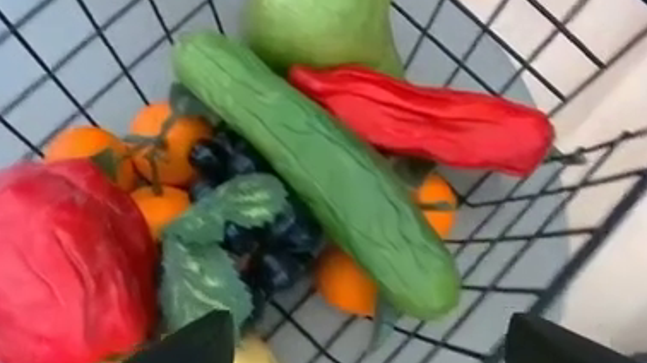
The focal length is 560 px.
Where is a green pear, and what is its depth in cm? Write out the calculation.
Location: (315, 0)
Edges: (247, 6), (389, 6)
Size in the image = 389 − 247 = 142 px
Physical size ≈ 6.7 cm
Depth = focal length × physical size ÷ size in the image = 560 × 6.7 ÷ 142 = 26.4 cm
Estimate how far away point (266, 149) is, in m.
0.239
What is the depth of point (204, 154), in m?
0.260
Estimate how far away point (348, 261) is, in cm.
26.3
